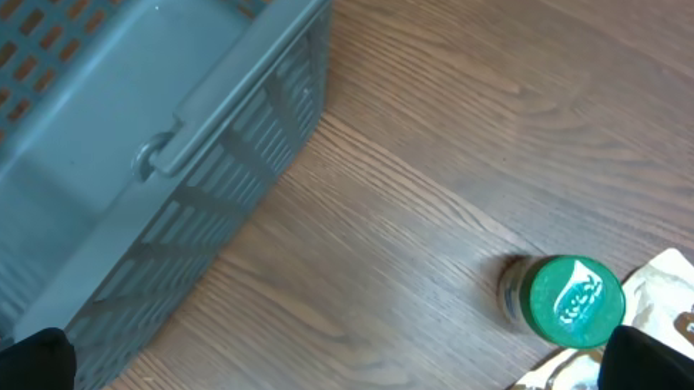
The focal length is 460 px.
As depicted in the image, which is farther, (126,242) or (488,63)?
(488,63)

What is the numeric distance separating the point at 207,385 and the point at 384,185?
245mm

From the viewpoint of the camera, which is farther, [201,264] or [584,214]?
[584,214]

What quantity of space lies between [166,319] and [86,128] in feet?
0.638

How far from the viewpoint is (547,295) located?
333mm

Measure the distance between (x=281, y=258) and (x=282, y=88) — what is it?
203 mm

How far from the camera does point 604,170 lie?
0.433 meters

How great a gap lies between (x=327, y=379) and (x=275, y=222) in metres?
0.149

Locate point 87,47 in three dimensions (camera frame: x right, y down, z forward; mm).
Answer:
(-248, -141, 426)

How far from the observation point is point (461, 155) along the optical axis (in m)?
0.440

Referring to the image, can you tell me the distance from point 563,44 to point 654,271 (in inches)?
8.77

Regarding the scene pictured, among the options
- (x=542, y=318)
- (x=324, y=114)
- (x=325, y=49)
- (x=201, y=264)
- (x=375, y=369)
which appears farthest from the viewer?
(x=324, y=114)

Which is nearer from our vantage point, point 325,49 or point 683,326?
point 325,49

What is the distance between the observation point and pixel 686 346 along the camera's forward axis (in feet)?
1.228

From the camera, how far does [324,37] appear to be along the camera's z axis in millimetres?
279

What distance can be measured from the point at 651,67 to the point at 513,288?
26.0cm

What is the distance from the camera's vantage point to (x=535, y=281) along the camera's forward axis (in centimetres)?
33.7

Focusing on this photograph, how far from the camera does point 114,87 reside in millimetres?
429

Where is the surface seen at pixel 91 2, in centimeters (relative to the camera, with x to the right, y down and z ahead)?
(-23.3, -17.6, 40.6)

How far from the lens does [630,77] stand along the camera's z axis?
0.447m

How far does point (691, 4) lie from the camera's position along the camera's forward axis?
45.6 cm

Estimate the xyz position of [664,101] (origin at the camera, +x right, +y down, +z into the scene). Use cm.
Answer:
(29.4, -8.7, 44.2)

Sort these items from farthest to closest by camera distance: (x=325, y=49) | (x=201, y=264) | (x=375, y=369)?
(x=375, y=369) > (x=201, y=264) > (x=325, y=49)
